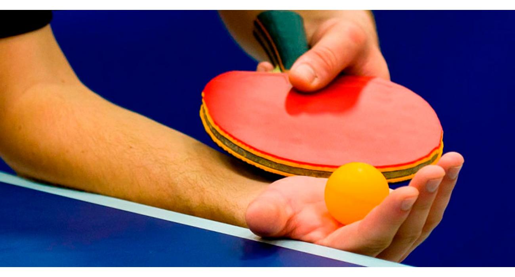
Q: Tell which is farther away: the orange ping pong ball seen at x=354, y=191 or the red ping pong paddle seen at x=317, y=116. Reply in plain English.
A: Looks like the red ping pong paddle.
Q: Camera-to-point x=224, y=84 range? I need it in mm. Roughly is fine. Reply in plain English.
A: Around 658 millimeters.
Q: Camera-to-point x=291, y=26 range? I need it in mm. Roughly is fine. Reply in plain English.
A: Point x=291, y=26 sits about 727 millimeters away.
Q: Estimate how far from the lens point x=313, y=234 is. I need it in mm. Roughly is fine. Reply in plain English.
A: Approximately 527 millimeters.
